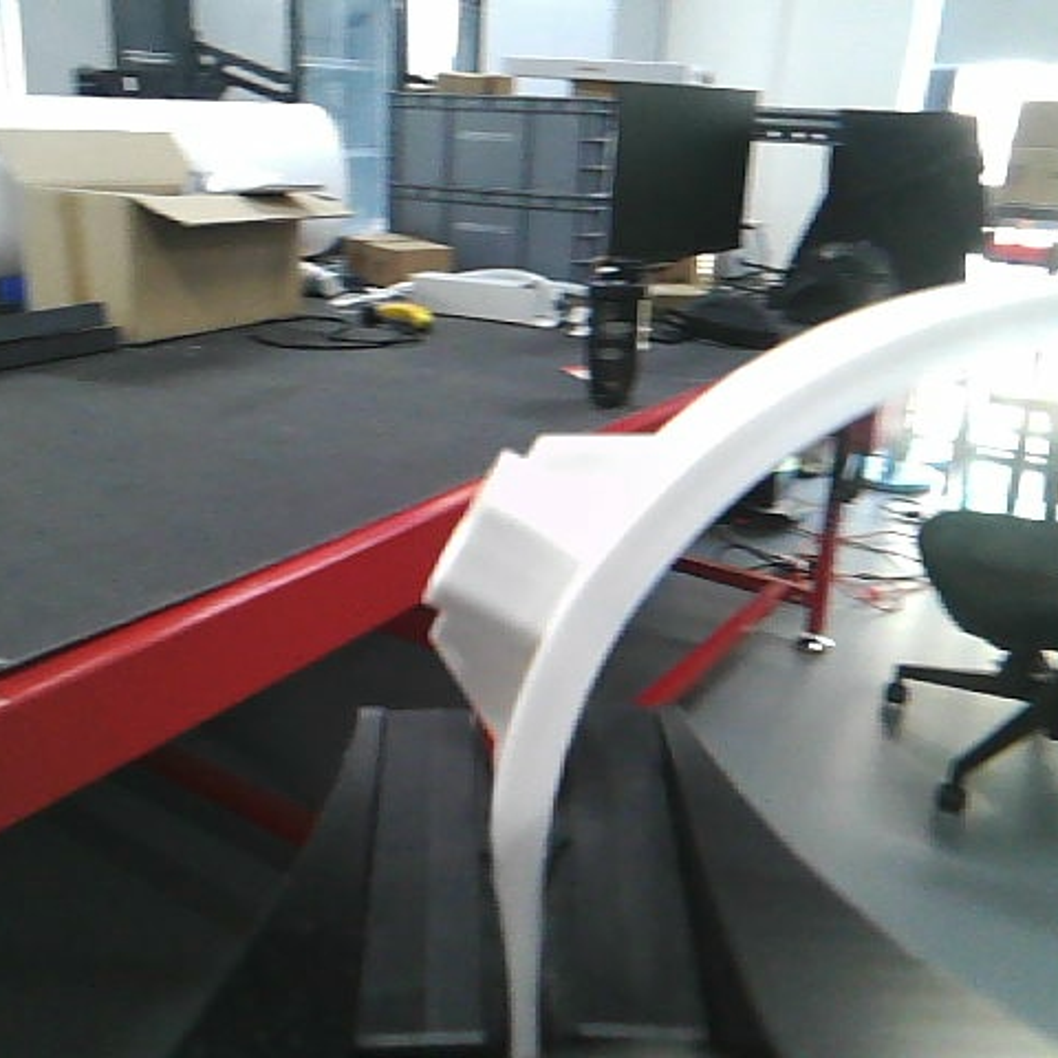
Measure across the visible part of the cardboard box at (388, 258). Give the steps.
Real size ~ 29.2 cm
Endpoints: (347, 258), (452, 258)
Size in pixels = 452 - 347 = 105 px
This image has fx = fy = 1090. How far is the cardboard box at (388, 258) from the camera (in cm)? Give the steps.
Depth = focal length * real size / size in pixels = 1090 * 29.2 / 105 = 303.1 cm
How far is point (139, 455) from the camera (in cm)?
104.1
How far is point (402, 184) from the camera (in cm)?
311.0
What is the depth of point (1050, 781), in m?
2.378
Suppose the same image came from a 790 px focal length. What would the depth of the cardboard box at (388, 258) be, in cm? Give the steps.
Depth = focal length * real size / size in pixels = 790 * 29.2 / 105 = 219.7 cm
